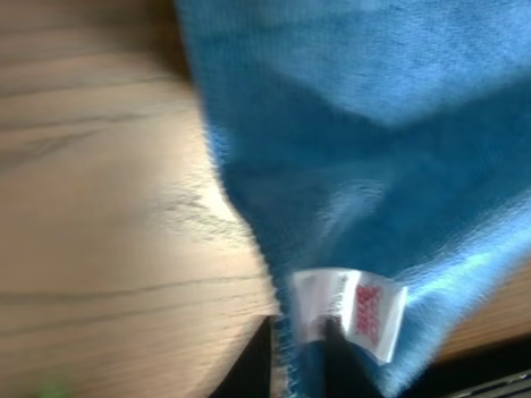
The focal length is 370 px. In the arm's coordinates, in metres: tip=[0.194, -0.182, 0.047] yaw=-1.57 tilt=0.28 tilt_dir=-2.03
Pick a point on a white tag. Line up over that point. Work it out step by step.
White tag: at (357, 311)
Where the gripper would land: (254, 205)
Gap right in the picture ~ 0.018 m
Gap up in the picture ~ 0.004 m
Picture right, in the arm's axes = (cos(yaw), sin(yaw)) = (cos(-1.57), sin(-1.57)) = (0.001, -1.000)
Picture up, in the arm's axes = (-sin(yaw), cos(yaw)) = (1.000, 0.001)
Move = gap right * picture right + gap up * picture up = 0.018 * (0.001, -1.000) + 0.004 * (1.000, 0.001) = (0.004, -0.018) m
New position = tip + move = (0.194, -0.182) + (0.004, -0.018) = (0.198, -0.200) m
Distance to move = sqrt(0.004**2 + (-0.018)**2) = 0.018 m
Lined up to begin with (within 0.02 m)? 0.018 < 0.02, so yes
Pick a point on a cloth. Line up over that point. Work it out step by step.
Cloth: at (426, 121)
Where the gripper would land: (254, 205)
Gap right in the picture ~ 0.063 m
Gap up in the picture ~ 0.033 m
Picture right, in the arm's axes = (cos(yaw), sin(yaw)) = (cos(-1.57), sin(-1.57)) = (0.001, -1.000)
Picture up, in the arm's axes = (-sin(yaw), cos(yaw)) = (1.000, 0.001)
Move = gap right * picture right + gap up * picture up = 0.063 * (0.001, -1.000) + 0.033 * (1.000, 0.001) = (0.033, -0.063) m
New position = tip + move = (0.194, -0.182) + (0.033, -0.063) = (0.227, -0.245) m
Distance to move = sqrt(0.033**2 + (-0.063)**2) = 0.071 m
Lined up to begin with (within 0.02 m)? 0.071 >= 0.02, so no
